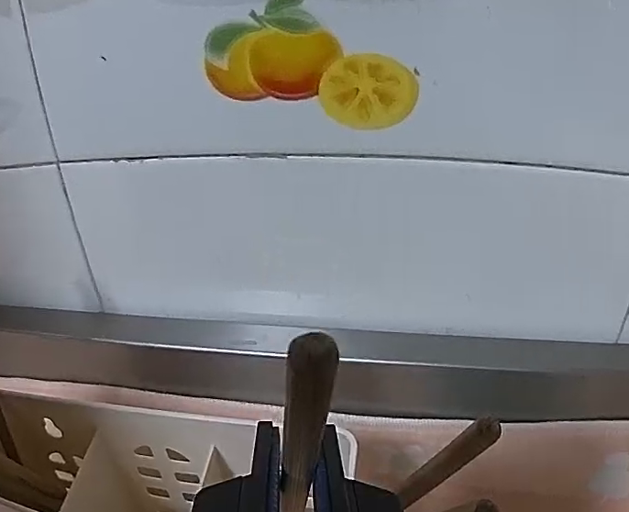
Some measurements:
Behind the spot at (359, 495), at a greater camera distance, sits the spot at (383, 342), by 22.9 cm.
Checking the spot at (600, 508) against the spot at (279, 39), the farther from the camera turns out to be the spot at (600, 508).
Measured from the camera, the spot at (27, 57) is 26.2 cm away.
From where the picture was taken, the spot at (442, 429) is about 32.1 cm away.
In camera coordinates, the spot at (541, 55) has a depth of 22.8 cm.
